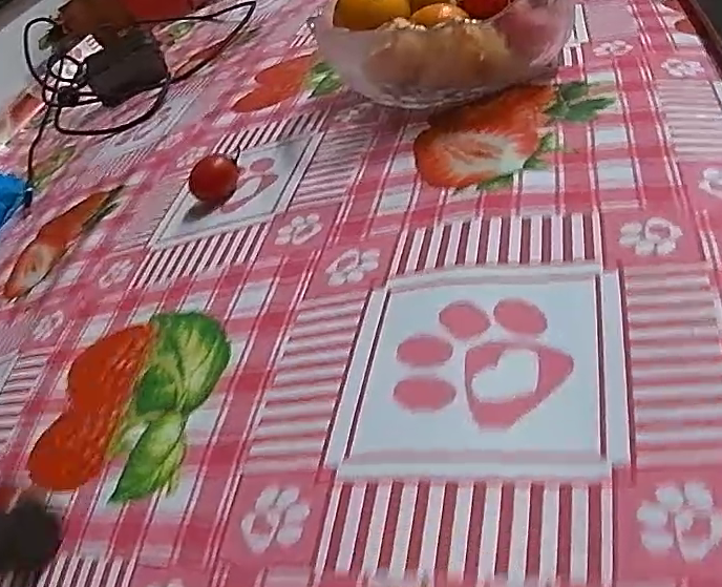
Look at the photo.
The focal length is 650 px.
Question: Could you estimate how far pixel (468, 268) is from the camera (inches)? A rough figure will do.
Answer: 8 in.

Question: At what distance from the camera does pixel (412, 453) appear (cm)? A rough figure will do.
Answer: 15 cm.

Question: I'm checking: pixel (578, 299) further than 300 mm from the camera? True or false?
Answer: False.

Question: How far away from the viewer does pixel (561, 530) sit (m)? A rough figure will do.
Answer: 0.13 m.

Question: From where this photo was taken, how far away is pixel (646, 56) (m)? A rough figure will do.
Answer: 0.27 m.

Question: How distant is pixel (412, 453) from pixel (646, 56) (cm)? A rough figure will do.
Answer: 22 cm.

